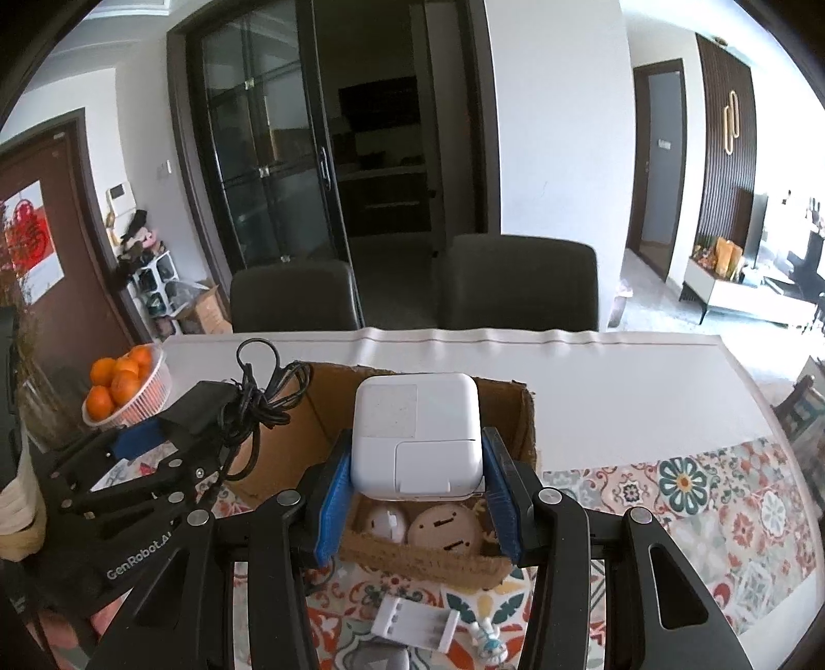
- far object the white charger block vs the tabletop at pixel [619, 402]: the tabletop
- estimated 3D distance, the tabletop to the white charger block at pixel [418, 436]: 17.4 inches
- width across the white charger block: 1.7 inches
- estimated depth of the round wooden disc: 10.4 inches
